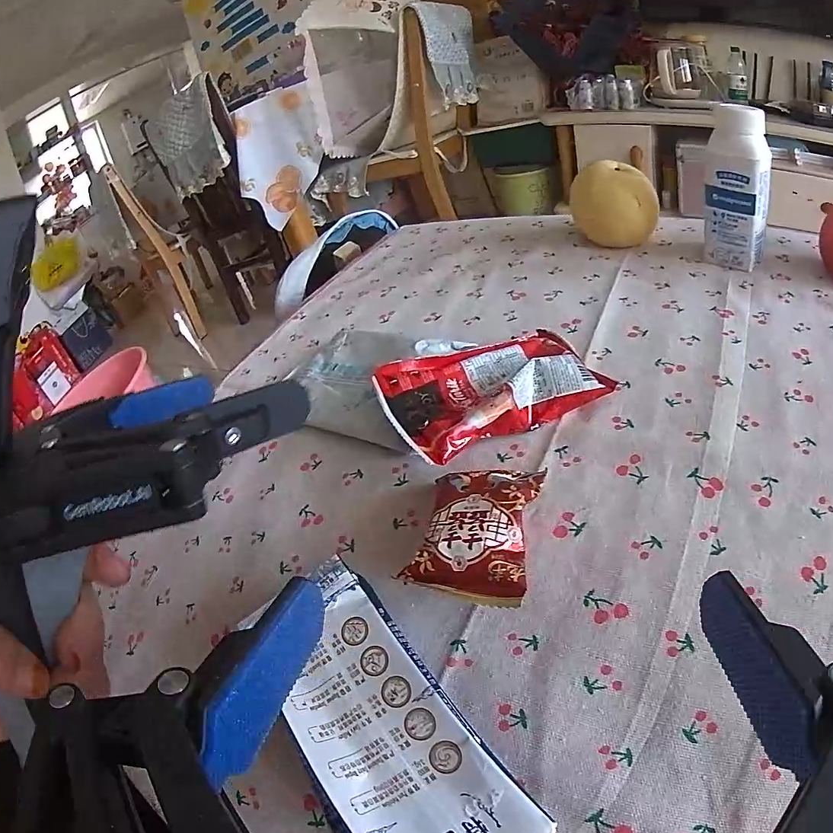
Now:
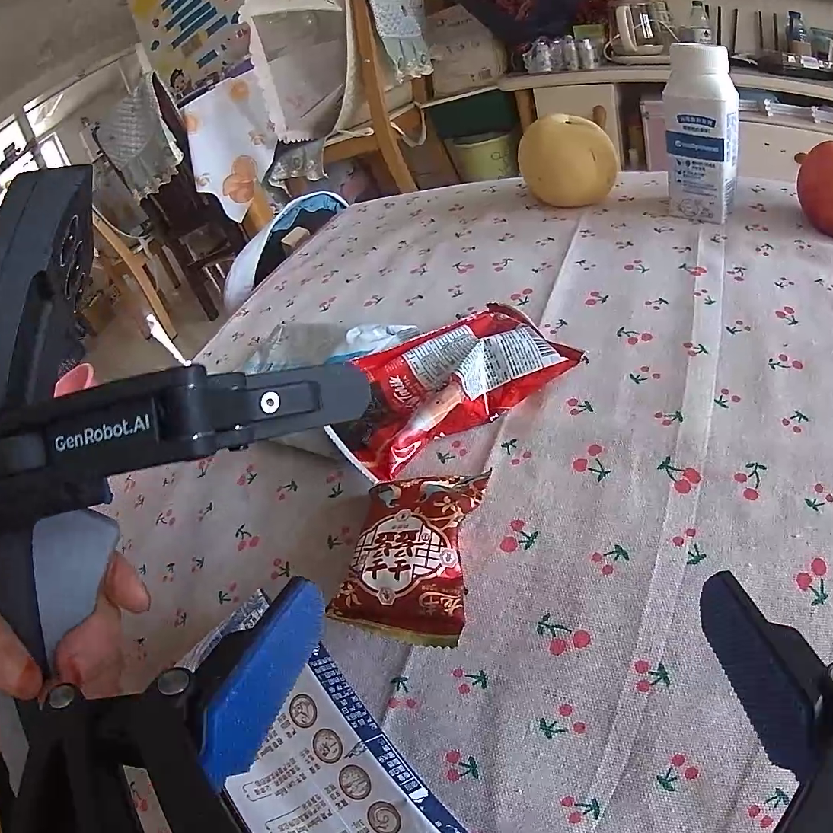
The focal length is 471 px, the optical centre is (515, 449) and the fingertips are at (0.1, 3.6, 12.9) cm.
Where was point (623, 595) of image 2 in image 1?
[657, 576]
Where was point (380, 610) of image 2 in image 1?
[451, 576]
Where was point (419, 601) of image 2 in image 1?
[488, 568]
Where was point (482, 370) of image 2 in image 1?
[530, 385]
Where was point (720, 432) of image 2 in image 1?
[740, 450]
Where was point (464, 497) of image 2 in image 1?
[526, 488]
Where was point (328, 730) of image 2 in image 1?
[398, 677]
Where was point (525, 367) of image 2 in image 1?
[568, 387]
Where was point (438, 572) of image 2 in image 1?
[505, 545]
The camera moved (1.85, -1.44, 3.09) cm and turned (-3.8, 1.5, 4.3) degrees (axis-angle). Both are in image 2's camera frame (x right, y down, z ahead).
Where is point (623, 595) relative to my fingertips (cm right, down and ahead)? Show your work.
Same point in image 1: (657, 576)
Lens distortion: small
Without the rotation = (657, 576) rotated by (3.8, -1.5, -4.3) degrees = (649, 532)
Parallax in y = 532 - 595 = -63 px
Pixels from centre = 532 - 449 = 83 px
Depth = (focal length * move down - pixels from centre * move ahead) / parallax = (471 * (-1.44) - 83 * 3.09) / (-63) = (-678.24 - 256.47) / (-63) = -934.71 / (-63) = 14.8 cm
Right of the camera ≈ 3.6 cm
Down from the camera ≈ 4.8 cm
From the fingertips = (right, down, depth) - fingertips = (3.6, 4.8, 14.8) - (0.1, 3.6, 12.9) = (3.5, 1.2, 1.9) cm
If I closed now, would that point be between the fingertips? no
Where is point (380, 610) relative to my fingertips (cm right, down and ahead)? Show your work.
Same point in image 1: (451, 576)
Lens distortion: too large to triangulate
Estimated depth ≈ 14.0 cm
Right of the camera ≈ -4.3 cm
Down from the camera ≈ 5.1 cm
From the fingertips = (right, down, depth) - fingertips = (-4.3, 5.1, 14.0) - (0.1, 3.6, 12.9) = (-4.4, 1.5, 1.1) cm
If I closed now, would that point be between the fingertips? maybe
